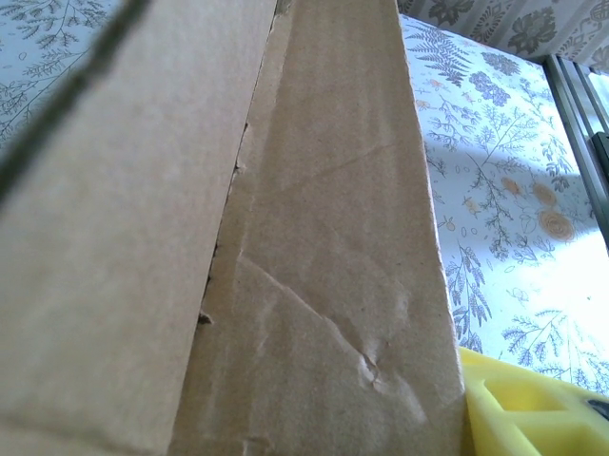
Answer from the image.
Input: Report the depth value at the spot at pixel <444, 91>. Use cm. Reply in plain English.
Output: I'd say 45.1cm.
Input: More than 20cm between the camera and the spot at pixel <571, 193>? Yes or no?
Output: yes
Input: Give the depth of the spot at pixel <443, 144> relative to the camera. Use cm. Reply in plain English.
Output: 38.6cm.
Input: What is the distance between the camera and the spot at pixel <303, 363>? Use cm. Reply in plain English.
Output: Looks like 6.7cm.
